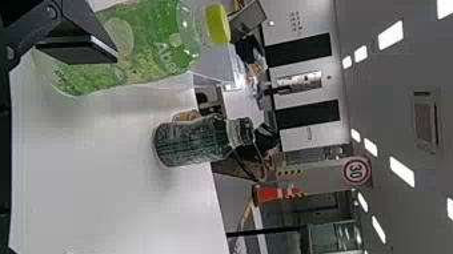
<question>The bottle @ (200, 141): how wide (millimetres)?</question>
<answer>57 millimetres</answer>
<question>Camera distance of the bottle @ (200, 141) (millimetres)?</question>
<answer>377 millimetres</answer>
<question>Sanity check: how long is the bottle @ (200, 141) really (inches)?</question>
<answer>5.4 inches</answer>
